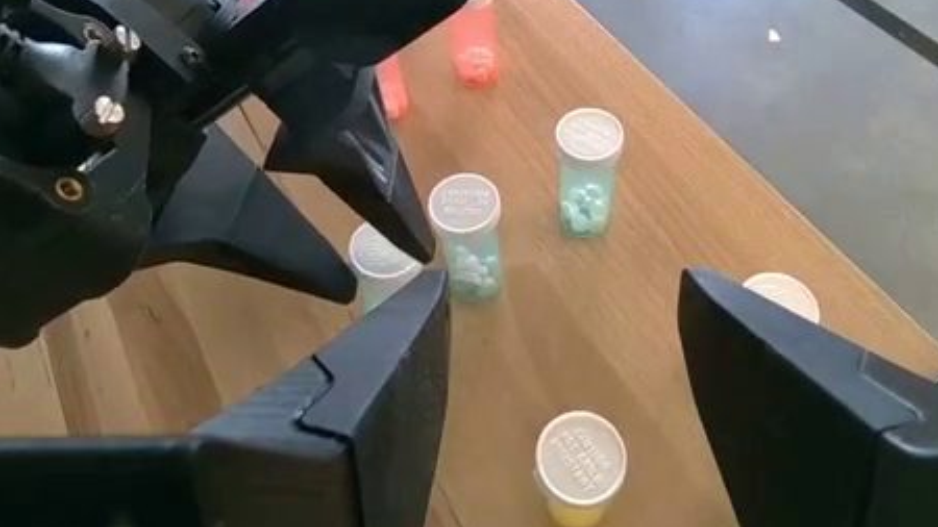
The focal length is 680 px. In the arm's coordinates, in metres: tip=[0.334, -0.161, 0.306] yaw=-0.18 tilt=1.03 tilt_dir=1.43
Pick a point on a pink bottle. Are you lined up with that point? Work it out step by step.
Pink bottle: at (478, 63)
Going straight down, the gripper lands at: (571, 475)
Error right in the picture ≈ -0.038 m
Error up in the picture ≈ 0.216 m
Picture right, in the arm's axes = (cos(yaw), sin(yaw)) = (cos(-0.18), sin(-0.18)) = (0.984, -0.179)
Picture up, in the arm's axes = (-sin(yaw), cos(yaw)) = (0.179, 0.984)
Move = error right * picture right + error up * picture up = -0.038 * (0.984, -0.179) + 0.216 * (0.179, 0.984) = (0.001, 0.219) m
Target = tip + move = (0.334, -0.161) + (0.001, 0.219) = (0.335, 0.058) m
Distance to move = sqrt(0.001^2 + 0.219^2) = 0.219 m
Lined up (within 0.02 m)? 0.219 >= 0.02, so no
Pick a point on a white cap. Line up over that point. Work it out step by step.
White cap: at (782, 282)
Going straight down, the gripper lands at: (571, 475)
Error right in the picture ≈ 0.073 m
Error up in the picture ≈ 0.061 m
Picture right, in the arm's axes = (cos(yaw), sin(yaw)) = (cos(-0.18), sin(-0.18)) = (0.984, -0.179)
Picture up, in the arm's axes = (-sin(yaw), cos(yaw)) = (0.179, 0.984)
Move = error right * picture right + error up * picture up = 0.073 * (0.984, -0.179) + 0.061 * (0.179, 0.984) = (0.083, 0.047) m
Target = tip + move = (0.334, -0.161) + (0.083, 0.047) = (0.417, -0.114) m
Distance to move = sqrt(0.083^2 + 0.047^2) = 0.095 m
Already lined up (within 0.02 m)? 0.095 >= 0.02, so no
